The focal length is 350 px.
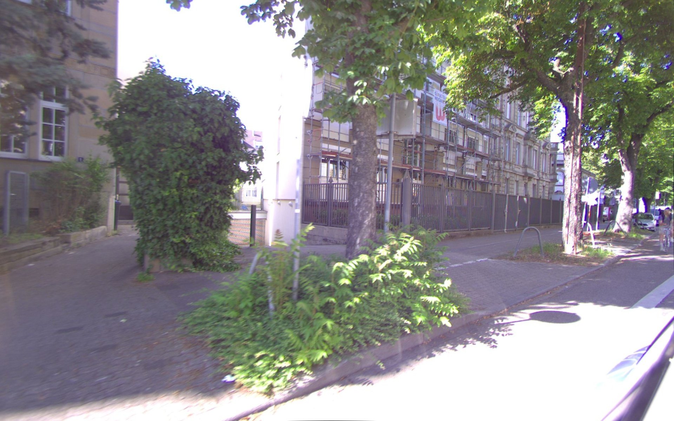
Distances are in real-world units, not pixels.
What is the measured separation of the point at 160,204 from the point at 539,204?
22.9 m

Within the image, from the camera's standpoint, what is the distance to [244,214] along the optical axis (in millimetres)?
28928

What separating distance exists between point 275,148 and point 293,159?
324 inches

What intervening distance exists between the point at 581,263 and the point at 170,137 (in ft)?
34.2

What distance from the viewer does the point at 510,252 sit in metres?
10.5

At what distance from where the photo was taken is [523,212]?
20.0m

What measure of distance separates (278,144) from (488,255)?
676 inches

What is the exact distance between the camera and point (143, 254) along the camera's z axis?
6.17 m

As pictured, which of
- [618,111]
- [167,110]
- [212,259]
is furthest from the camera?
[618,111]

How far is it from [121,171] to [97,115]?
1181 mm

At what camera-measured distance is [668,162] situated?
86.3 feet

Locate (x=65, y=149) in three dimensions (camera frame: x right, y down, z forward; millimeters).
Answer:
(-7692, -1579, 10055)

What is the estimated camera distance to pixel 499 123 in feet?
105

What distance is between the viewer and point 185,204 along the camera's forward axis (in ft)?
19.5

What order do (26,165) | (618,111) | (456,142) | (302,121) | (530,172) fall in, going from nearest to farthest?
(302,121)
(26,165)
(618,111)
(456,142)
(530,172)

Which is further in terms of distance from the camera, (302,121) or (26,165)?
(26,165)

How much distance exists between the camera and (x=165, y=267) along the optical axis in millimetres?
6040

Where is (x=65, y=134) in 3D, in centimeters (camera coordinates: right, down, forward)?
(-770, -201, 1005)

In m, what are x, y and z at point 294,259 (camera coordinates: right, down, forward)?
(-0.86, 1.14, 7.87)

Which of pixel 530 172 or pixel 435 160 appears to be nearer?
pixel 435 160

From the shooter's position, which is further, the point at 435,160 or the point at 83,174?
the point at 435,160

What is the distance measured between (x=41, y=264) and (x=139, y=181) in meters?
2.84

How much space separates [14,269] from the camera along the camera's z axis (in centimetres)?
590
